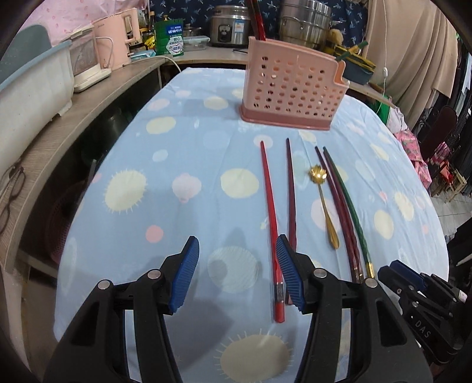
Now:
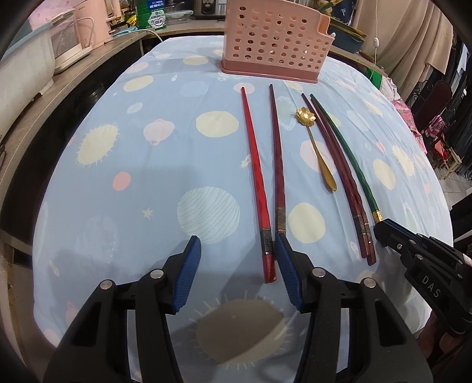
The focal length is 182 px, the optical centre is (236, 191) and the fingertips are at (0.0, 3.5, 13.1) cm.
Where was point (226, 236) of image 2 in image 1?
[247, 288]
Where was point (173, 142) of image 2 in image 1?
[200, 200]
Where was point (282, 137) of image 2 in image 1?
[296, 197]
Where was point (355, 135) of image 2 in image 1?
[360, 188]
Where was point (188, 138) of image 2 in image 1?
[214, 197]
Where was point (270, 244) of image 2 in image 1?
[282, 295]
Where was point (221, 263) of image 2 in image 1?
[242, 309]
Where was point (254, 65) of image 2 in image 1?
[272, 114]
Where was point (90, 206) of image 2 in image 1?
[123, 253]
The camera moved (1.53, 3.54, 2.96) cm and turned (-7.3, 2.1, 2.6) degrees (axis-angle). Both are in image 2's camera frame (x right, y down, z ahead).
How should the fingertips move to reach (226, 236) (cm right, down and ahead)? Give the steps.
In image 1: (247, 288)
Lens distortion: too large to triangulate
Depth by eye ≈ 12.9 cm
Right of the camera = (x − centre x) × depth ÷ focal length = (226 − 236) × 12.9 ÷ 182 = -0.7 cm
Down from the camera = (y − centre y) × depth ÷ focal length = (236 − 191) × 12.9 ÷ 182 = 3.2 cm
From the fingertips = (right, down, depth) − fingertips = (-0.7, 3.2, 12.9) − (0.0, 3.5, 13.1) = (-0.7, -0.3, -0.2) cm
Is that point where the fingertips would close? yes
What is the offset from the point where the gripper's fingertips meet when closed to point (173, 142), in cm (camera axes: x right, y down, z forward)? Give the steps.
In image 1: (200, 200)
Lens distortion: too large to triangulate
Depth by eye ≈ 16.8 cm
Right of the camera ≈ -6.3 cm
Down from the camera ≈ -4.8 cm
From the fingertips = (right, down, depth) − fingertips = (-6.3, -4.8, 16.8) − (0.0, 3.5, 13.1) = (-6.3, -8.3, 3.7) cm
Is that point where the fingertips would close? no
